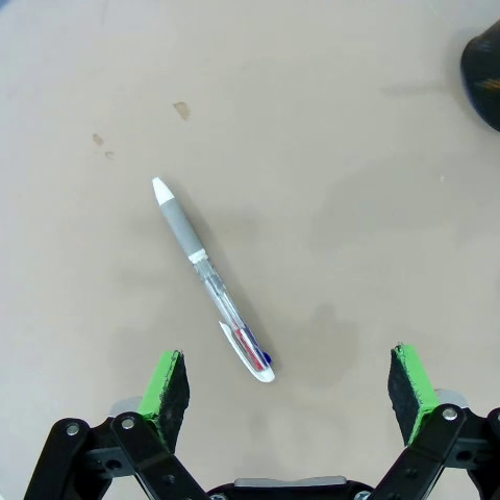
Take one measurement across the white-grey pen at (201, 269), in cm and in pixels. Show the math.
Physical size ≈ 13.9 cm
Endpoints: (153, 186), (267, 382)
Size in pixels = √((267 - 153)² + (382 - 186)²) = 227 px
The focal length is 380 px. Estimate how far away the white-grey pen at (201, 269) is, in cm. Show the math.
Distance = focal length · physical size / size in pixels = 380 · 13.9 / 227 = 23.3 cm
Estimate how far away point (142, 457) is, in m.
0.083
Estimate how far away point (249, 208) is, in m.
0.223
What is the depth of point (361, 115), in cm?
22.0
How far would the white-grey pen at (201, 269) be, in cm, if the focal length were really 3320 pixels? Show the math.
Distance = focal length · physical size / size in pixels = 3320 · 13.9 / 227 = 203.3 cm
